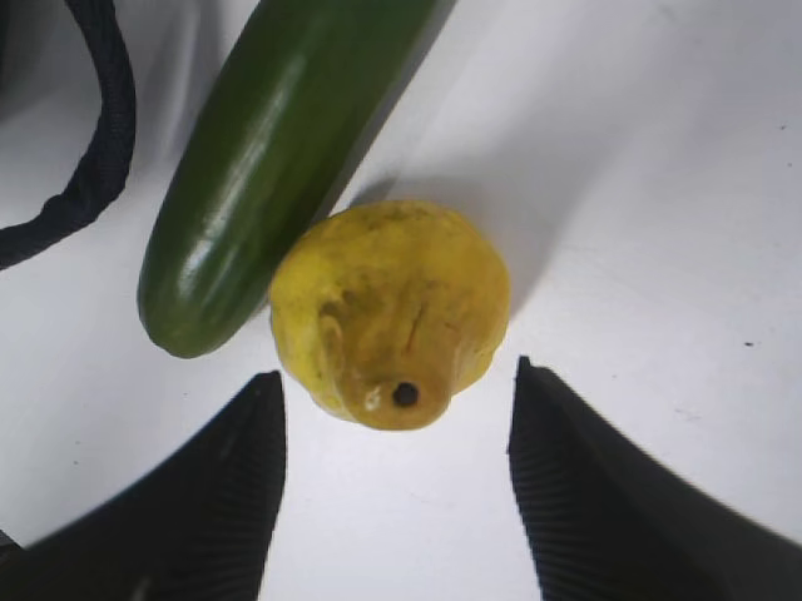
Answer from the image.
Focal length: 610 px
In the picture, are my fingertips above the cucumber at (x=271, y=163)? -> No.
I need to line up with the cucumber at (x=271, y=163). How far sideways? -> Roughly 3.6cm left for the cucumber at (x=271, y=163).
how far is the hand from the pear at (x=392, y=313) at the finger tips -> About 3.2cm straight-line.
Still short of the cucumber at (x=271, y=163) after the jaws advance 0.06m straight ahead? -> yes
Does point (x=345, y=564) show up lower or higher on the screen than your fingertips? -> In the picture, point (x=345, y=564) appears lower than the fingertips.
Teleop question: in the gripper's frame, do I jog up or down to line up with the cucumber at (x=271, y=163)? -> You'd move up.
